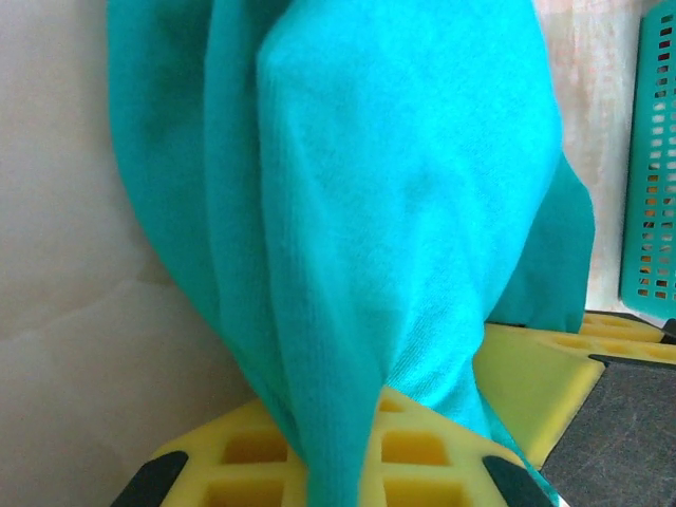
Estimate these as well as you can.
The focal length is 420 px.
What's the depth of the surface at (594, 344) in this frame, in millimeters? 120 millimeters
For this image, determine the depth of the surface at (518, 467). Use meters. 0.061 meters
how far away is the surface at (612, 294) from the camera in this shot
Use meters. 0.385 meters
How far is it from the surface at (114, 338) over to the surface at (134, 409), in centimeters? 1.4 centimeters
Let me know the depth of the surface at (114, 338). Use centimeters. 7.1 centimeters
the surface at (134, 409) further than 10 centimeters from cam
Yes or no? no
